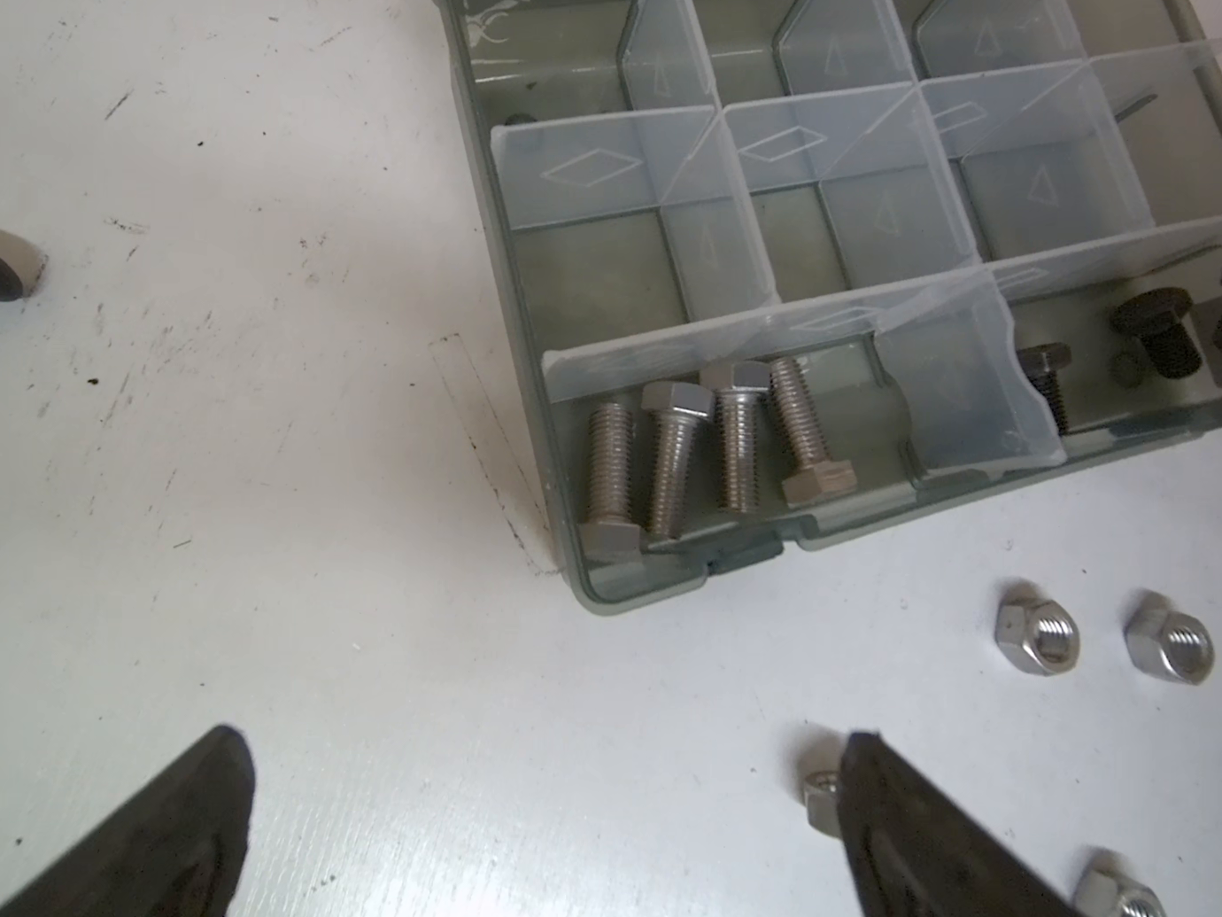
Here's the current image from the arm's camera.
The silver nut near (1034, 625) is roughly 2.9 centimetres across.
Along the camera's viewing axis, the black screw near (1152, 314) is 24.1 centimetres out.
